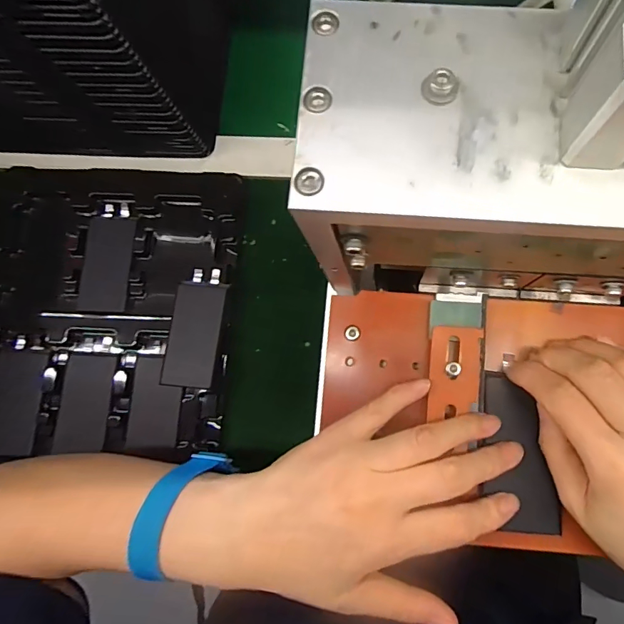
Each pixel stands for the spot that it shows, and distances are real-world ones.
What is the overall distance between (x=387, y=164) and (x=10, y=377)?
15.86 inches

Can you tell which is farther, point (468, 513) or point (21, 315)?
point (21, 315)

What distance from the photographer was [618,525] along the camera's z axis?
7.65 inches

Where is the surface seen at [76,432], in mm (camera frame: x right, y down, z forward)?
(-184, 95, 391)

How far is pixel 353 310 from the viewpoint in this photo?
272 mm

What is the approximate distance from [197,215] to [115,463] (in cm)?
21.5

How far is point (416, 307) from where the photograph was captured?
267mm

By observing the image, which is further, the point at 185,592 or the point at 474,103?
the point at 185,592

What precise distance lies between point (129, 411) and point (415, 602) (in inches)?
10.48

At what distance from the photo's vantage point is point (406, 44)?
0.15 m

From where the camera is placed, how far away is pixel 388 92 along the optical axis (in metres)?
0.14

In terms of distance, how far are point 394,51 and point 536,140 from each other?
5.8 centimetres

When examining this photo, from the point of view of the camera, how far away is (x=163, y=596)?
407mm

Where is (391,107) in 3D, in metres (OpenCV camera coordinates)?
(0.027, -0.070, 0.145)

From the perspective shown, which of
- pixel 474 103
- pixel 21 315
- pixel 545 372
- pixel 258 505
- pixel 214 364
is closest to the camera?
pixel 474 103

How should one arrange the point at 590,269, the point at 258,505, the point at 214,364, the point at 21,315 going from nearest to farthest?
the point at 590,269 → the point at 258,505 → the point at 214,364 → the point at 21,315

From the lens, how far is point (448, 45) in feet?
0.47

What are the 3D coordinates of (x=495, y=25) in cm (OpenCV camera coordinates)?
(6.4, -10.0, 14.2)

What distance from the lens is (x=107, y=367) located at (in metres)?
0.40

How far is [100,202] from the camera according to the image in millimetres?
421

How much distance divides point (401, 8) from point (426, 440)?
190mm

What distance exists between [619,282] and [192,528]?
25.9 centimetres
